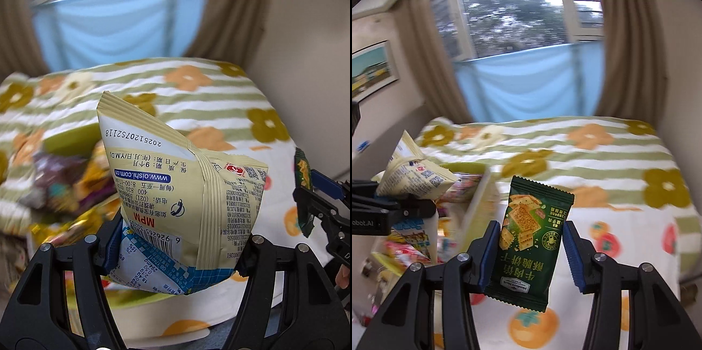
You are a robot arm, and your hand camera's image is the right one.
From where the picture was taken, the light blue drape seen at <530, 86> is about 123.6 centimetres away.
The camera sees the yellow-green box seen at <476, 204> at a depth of 28.9 centimetres.
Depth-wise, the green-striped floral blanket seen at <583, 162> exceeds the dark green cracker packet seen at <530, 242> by 63.9 centimetres.
